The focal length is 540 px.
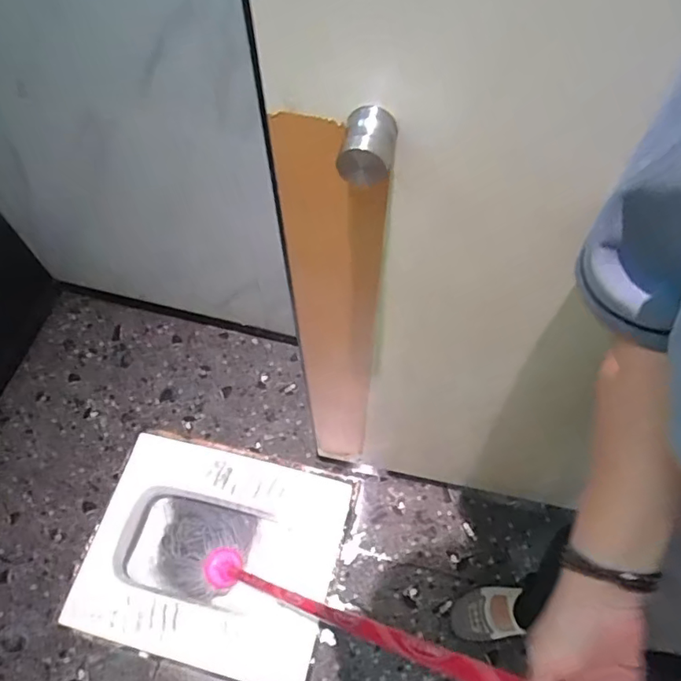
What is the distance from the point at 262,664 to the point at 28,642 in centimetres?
44.5

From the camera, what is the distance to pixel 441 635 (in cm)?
102.2

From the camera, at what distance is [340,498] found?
3.787 ft

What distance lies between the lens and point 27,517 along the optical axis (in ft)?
3.686

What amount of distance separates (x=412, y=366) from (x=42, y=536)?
888mm

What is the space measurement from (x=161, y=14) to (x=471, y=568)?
3.493ft

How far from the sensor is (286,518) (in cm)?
113.9

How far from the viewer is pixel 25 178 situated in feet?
3.267

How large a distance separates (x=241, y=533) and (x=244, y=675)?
272 millimetres

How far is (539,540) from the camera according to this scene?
1103 mm

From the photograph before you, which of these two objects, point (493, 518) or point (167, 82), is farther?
point (493, 518)

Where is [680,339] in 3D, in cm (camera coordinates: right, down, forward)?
(18.9, -0.1, 29.9)

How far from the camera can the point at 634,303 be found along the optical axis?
0.328m

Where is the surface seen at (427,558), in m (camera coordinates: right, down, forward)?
(0.177, 0.444, 1.100)

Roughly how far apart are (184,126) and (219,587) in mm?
886

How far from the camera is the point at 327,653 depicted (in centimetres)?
102.7

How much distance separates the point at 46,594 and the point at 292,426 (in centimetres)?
58.5

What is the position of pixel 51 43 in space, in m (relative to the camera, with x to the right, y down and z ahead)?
(-0.368, -0.378, 0.687)

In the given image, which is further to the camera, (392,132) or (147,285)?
(147,285)

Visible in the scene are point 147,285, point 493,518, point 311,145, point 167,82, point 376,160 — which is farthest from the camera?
point 147,285

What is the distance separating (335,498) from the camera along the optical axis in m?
1.158

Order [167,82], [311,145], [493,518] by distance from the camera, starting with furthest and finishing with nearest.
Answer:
[493,518] > [167,82] > [311,145]

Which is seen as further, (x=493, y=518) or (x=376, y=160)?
(x=493, y=518)
